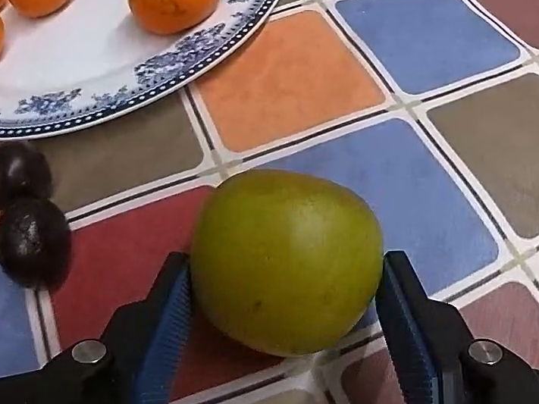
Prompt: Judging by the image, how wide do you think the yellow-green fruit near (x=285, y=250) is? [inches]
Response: 1.8 inches

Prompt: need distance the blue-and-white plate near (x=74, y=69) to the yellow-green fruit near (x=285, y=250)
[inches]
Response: 5.9 inches

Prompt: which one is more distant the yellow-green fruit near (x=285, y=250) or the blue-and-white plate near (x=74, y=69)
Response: the blue-and-white plate

